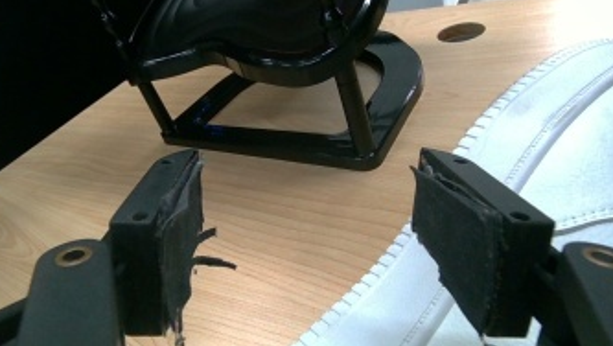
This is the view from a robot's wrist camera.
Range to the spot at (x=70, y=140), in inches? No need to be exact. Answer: 22
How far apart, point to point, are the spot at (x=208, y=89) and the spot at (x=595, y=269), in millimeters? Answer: 527
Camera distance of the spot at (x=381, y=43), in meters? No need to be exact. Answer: 0.46
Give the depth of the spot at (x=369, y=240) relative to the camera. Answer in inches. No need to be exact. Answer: 11
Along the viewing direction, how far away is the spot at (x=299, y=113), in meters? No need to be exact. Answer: 0.42
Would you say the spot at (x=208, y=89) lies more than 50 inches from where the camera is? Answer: No
